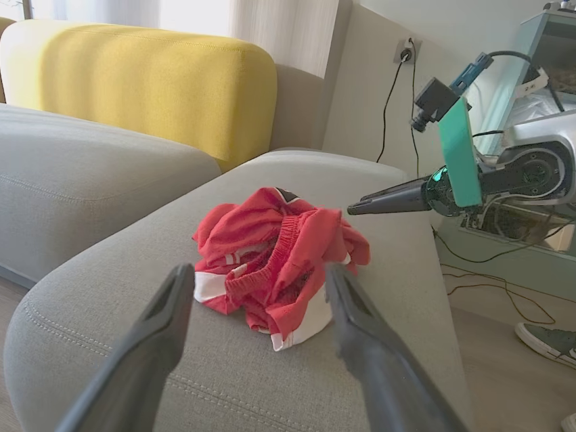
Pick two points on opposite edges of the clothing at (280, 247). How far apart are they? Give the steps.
True size ~ 13.5 cm
Endpoints: (242, 308), (309, 203)
Apparent size = sqrt((309 - 242)**2 + (308 - 203)**2) = 125 px
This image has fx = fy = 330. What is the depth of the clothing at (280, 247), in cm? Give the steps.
Depth = focal length * true size / apparent size = 330 * 13.5 / 125 = 35.6 cm
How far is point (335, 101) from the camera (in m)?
1.46
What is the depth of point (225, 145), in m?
1.08
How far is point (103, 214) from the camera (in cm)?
67.3
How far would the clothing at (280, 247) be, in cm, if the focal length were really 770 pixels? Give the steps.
Depth = focal length * true size / apparent size = 770 * 13.5 / 125 = 83.2 cm
